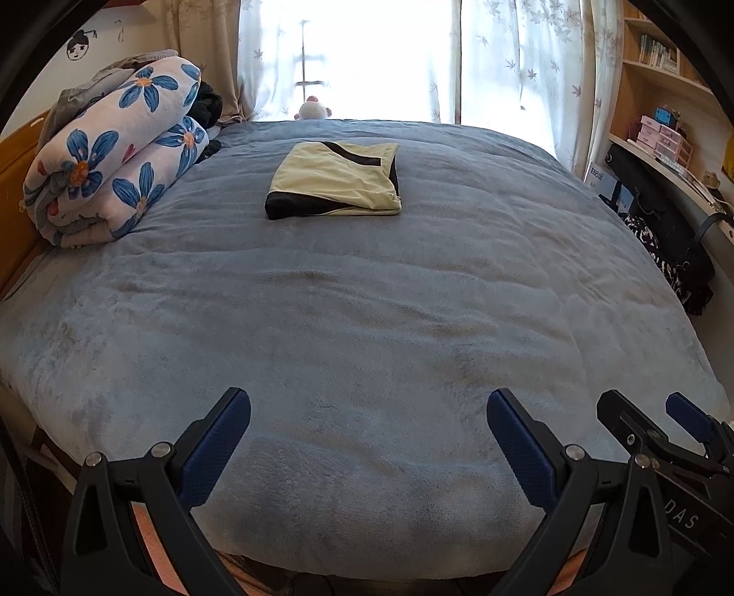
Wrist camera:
[request] What distance separates the spot at column 345, row 131 from the camera? Give it in inches.
[reply] 37.5
[request] Is the spot at column 572, row 184 nearer than 12 inches to the camera or not?
[reply] no
[request] Compute the norm of the vector from the spot at column 510, row 110 to the spot at column 588, row 193. Give it in inches.
[reply] 26.6
